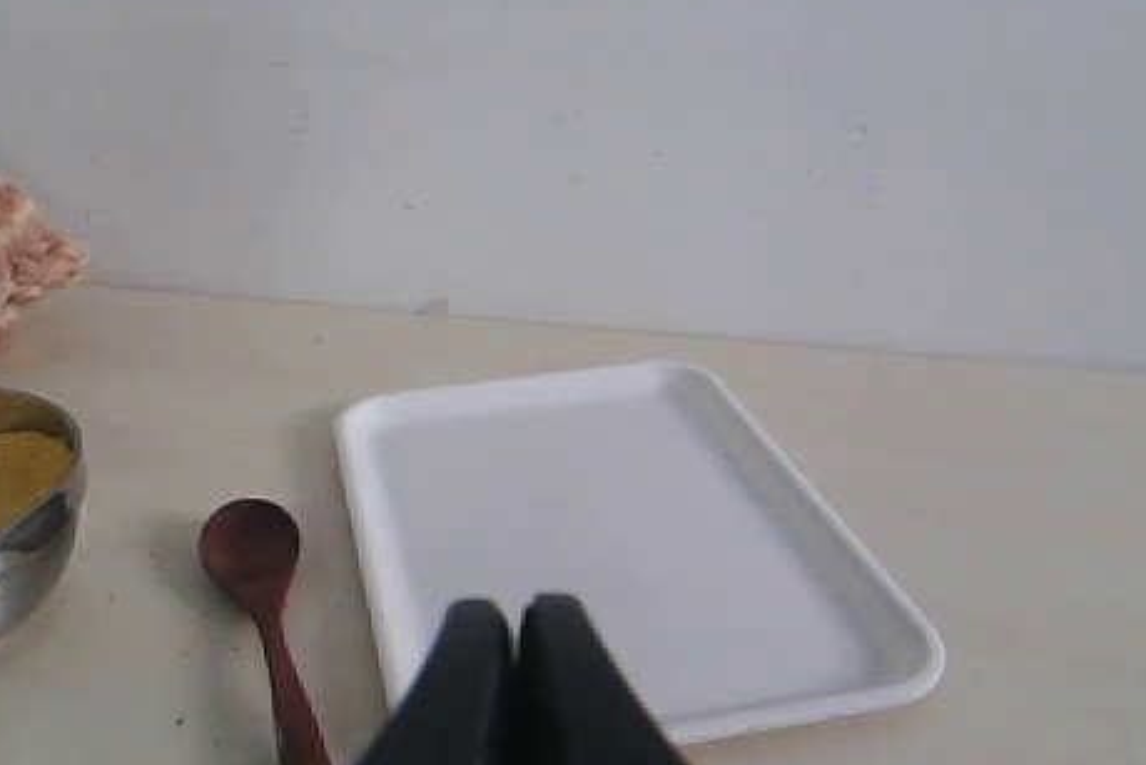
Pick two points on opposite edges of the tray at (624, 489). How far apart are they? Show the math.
Actual size ≈ 20.1 cm
Edge pixels: (367, 589), (847, 530)
Size in the image = √((847 − 367)² + (589 − 530)²) = 484 px
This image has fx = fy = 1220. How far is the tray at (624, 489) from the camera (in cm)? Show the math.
Distance = focal length × actual size / size in the image = 1220 × 20.1 / 484 = 50.7 cm
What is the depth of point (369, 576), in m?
0.492
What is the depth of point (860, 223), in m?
0.658
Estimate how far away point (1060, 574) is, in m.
0.503
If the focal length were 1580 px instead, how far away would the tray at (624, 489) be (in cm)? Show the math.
Distance = focal length × actual size / size in the image = 1580 × 20.1 / 484 = 65.6 cm
